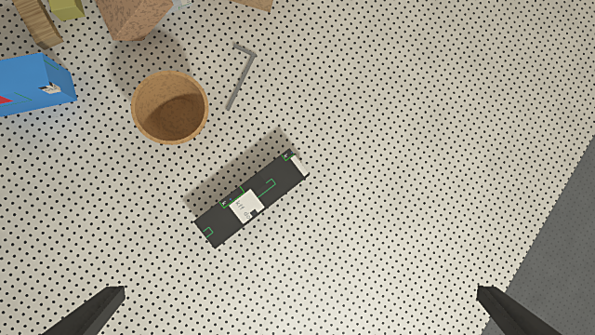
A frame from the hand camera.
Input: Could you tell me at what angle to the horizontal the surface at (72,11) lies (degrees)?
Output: 89°
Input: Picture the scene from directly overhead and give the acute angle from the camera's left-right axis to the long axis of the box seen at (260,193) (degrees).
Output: 38°
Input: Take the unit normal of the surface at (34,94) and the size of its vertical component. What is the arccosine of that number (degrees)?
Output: 90°
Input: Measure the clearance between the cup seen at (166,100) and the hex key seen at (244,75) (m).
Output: 0.030m
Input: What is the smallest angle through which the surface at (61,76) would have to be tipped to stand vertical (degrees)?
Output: 0°
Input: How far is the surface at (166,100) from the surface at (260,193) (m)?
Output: 0.162m
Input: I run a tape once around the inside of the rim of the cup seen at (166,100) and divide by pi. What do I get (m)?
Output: 0.073m
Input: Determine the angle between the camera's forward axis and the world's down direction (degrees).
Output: 9°
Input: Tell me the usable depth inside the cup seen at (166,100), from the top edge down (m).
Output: 0.058m
